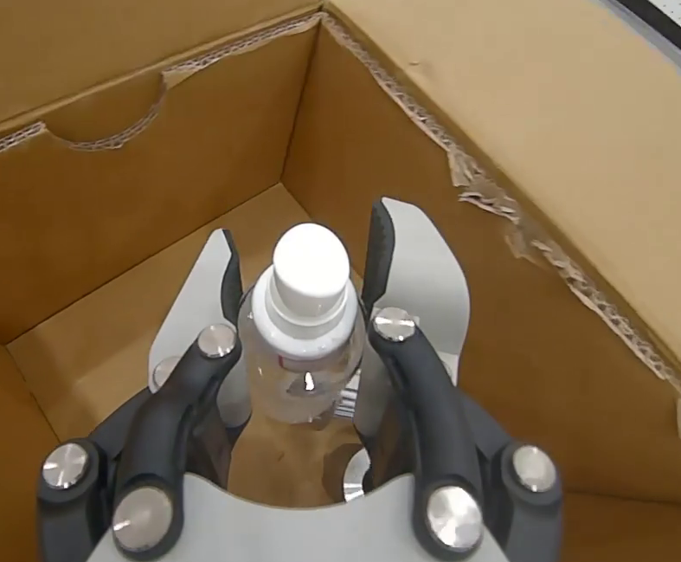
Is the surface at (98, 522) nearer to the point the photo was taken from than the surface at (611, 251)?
Yep.
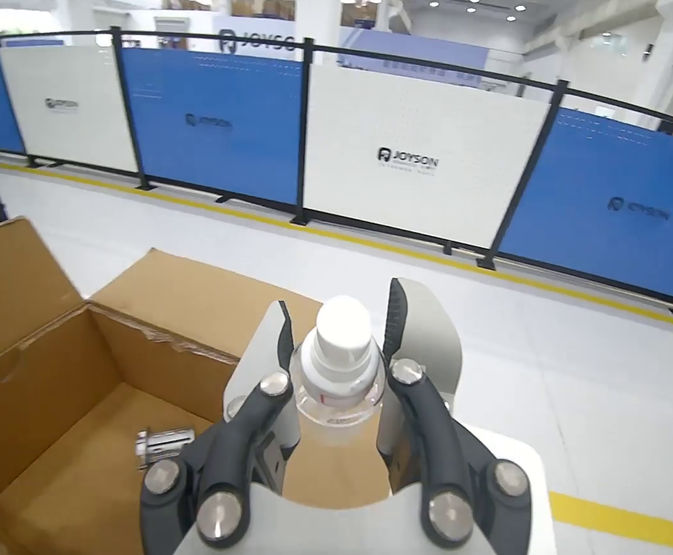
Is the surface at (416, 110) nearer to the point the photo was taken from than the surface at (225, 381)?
Nope.
